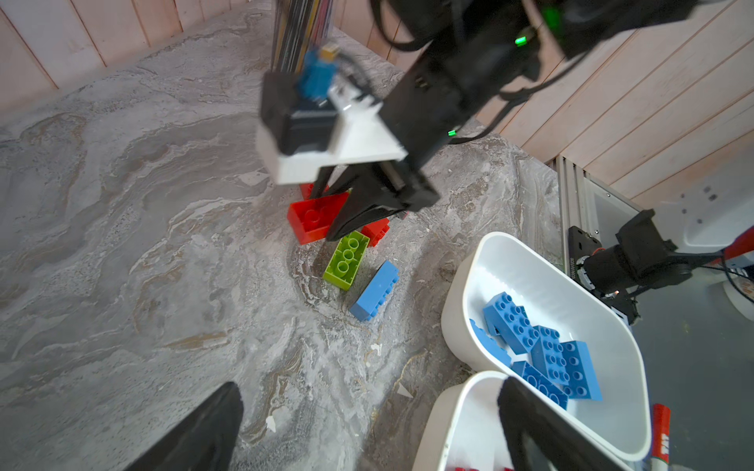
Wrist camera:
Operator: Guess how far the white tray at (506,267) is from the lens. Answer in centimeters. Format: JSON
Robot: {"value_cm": 37.5}
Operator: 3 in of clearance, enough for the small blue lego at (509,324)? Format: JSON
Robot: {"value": true}
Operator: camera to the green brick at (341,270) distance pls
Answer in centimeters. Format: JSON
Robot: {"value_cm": 30.5}
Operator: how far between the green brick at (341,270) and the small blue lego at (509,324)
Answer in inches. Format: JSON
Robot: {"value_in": 8.3}
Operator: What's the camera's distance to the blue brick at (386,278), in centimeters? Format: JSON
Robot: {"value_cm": 29.7}
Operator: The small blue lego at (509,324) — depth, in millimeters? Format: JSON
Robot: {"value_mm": 318}
